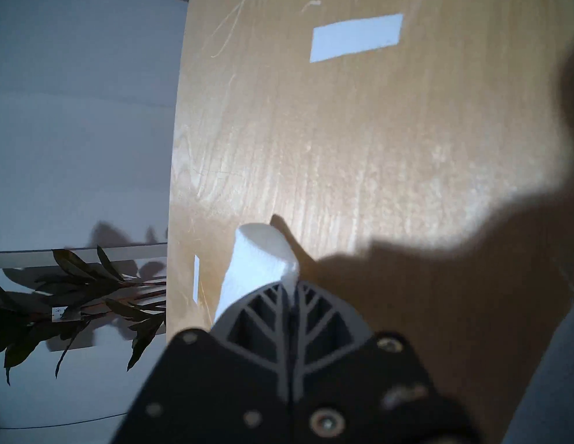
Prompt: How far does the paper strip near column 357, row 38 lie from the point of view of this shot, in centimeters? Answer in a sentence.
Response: The distance between the lens and the paper strip near column 357, row 38 is 9.4 centimeters.

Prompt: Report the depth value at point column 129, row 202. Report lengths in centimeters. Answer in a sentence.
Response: Point column 129, row 202 appears at a camera distance of 148.6 centimeters.

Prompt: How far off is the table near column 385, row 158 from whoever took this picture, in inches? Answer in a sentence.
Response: Relative to the camera, the table near column 385, row 158 sits at a depth of 3.5 inches.

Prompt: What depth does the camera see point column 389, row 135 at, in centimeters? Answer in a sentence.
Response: Along the camera's viewing axis, point column 389, row 135 is 8.7 centimeters out.

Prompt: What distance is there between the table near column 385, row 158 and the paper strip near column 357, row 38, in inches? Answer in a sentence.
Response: The vector from the table near column 385, row 158 to the paper strip near column 357, row 38 has a length of 1.8 inches.

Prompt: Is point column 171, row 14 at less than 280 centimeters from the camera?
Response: yes

